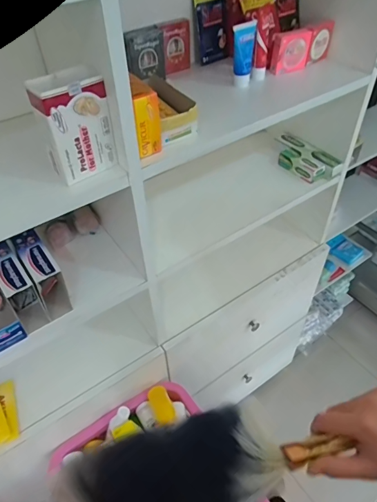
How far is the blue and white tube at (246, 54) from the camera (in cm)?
64.7
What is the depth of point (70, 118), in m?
0.45
